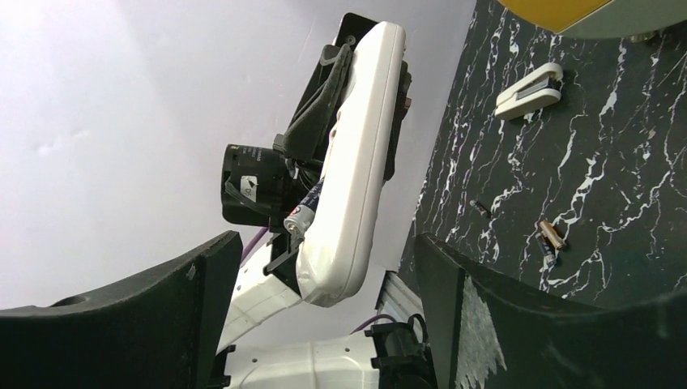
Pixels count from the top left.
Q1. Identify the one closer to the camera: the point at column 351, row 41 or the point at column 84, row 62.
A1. point at column 351, row 41

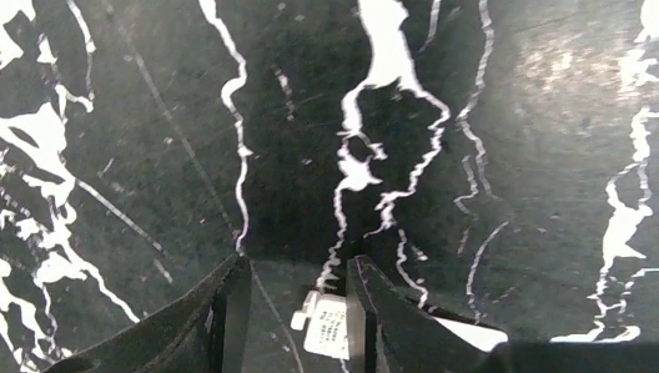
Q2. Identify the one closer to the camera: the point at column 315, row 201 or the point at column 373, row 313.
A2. point at column 373, row 313

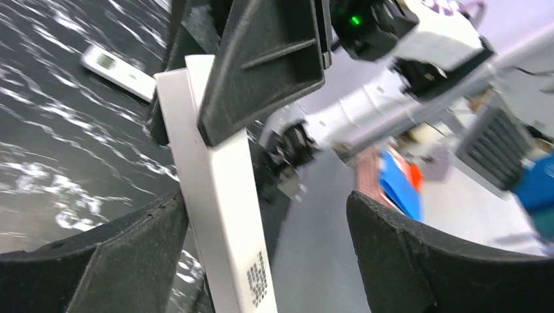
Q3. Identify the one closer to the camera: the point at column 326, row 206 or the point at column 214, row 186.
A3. point at column 214, row 186

